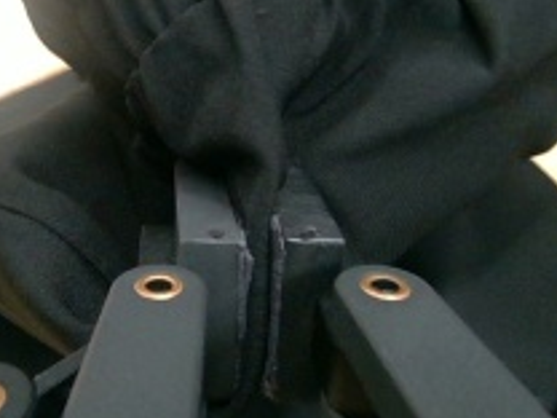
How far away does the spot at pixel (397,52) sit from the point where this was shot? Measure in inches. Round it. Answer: Close to 5 inches.
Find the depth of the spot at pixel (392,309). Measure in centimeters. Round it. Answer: Estimated at 7 centimeters.
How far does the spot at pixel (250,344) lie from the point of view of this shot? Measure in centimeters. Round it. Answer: It's 9 centimeters away.
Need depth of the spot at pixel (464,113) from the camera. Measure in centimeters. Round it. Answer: That's 13 centimeters.
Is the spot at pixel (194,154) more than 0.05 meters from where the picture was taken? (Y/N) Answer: Y
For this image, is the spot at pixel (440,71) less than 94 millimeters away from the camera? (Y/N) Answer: N
